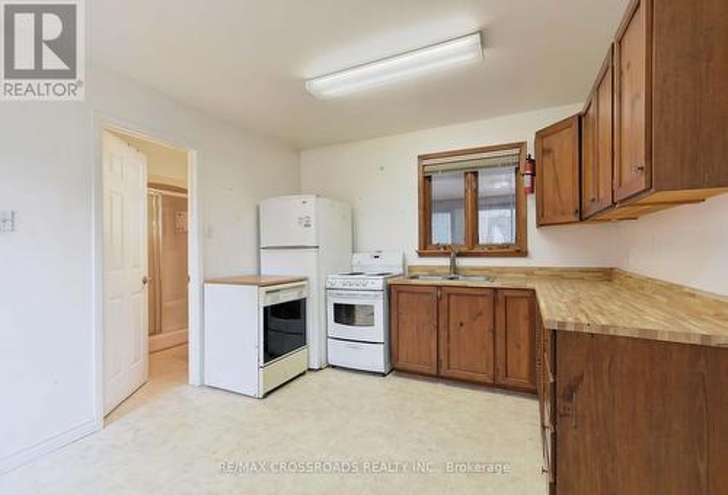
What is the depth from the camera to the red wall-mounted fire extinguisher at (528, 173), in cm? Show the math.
Edge pixels: (531, 154), (527, 193)
Physical size parallel to the image plane ≈ 36.6 cm
Size in pixels = √((531 − 527)² + (193 − 154)²) = 39 px
Focal length ≈ 350 px
Depth = focal length × physical size ÷ size in pixels = 350 × 36.6 ÷ 39 = 328.5 cm
